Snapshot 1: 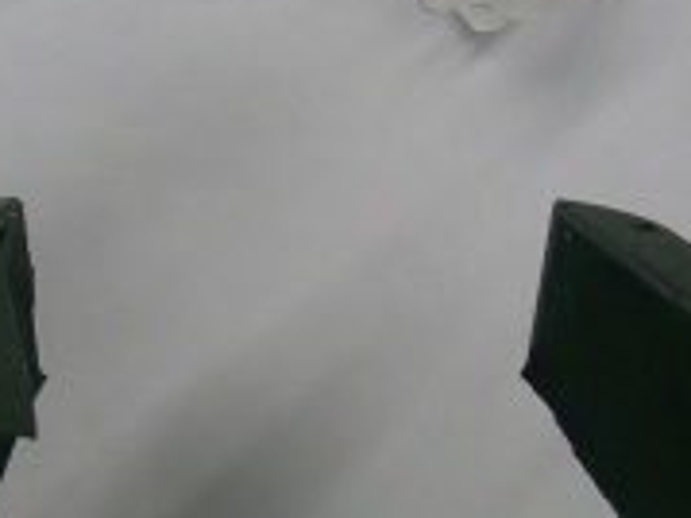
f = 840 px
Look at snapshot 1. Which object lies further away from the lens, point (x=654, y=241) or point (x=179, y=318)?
point (x=179, y=318)
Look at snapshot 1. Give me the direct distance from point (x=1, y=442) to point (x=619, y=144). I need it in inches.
5.3 in
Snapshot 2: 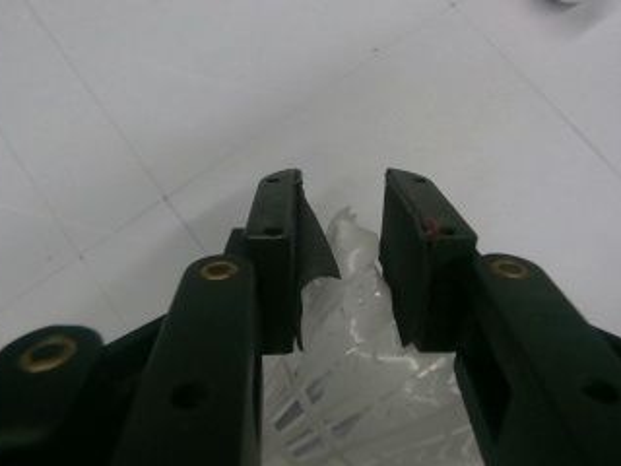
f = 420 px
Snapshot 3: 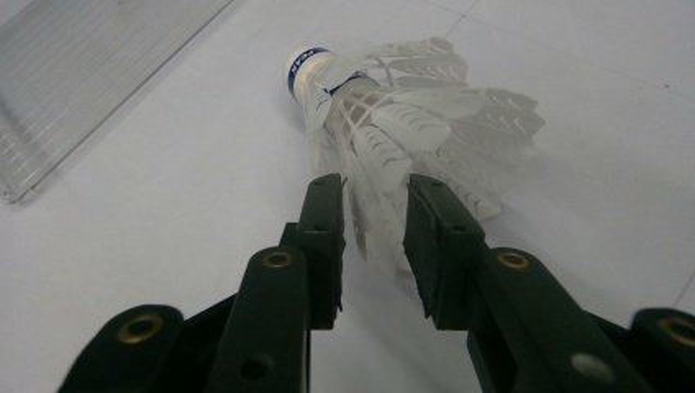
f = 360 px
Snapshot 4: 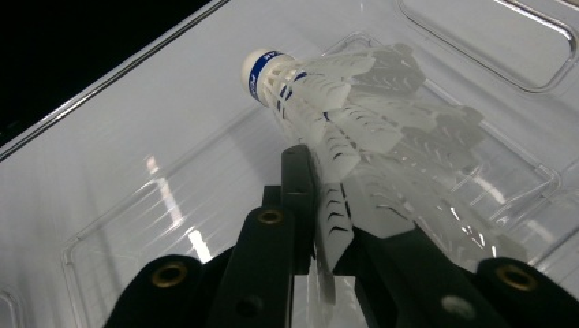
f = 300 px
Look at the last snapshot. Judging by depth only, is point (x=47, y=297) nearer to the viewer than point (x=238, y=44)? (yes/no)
yes
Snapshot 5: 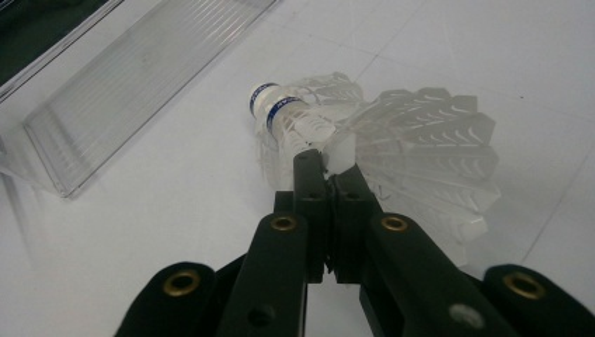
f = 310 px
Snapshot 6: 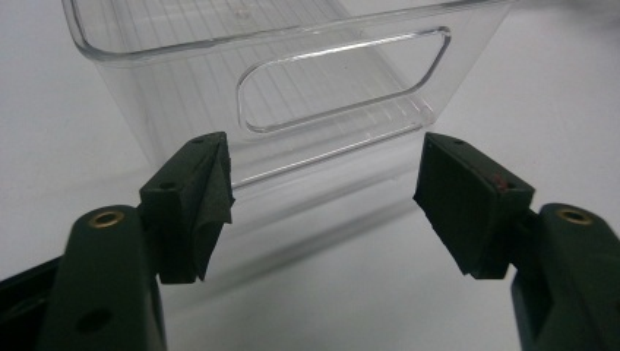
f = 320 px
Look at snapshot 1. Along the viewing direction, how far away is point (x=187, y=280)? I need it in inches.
5.6 in
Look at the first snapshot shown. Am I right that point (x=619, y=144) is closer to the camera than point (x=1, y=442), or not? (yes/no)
no
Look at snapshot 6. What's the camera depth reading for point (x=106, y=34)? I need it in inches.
7.7 in
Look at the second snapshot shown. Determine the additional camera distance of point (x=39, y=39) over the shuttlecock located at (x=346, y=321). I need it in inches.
1.9 in
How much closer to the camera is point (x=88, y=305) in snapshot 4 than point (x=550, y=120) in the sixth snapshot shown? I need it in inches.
1.2 in
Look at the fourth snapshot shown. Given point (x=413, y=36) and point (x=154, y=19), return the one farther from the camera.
point (x=154, y=19)
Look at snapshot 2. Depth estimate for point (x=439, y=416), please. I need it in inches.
4.1 in
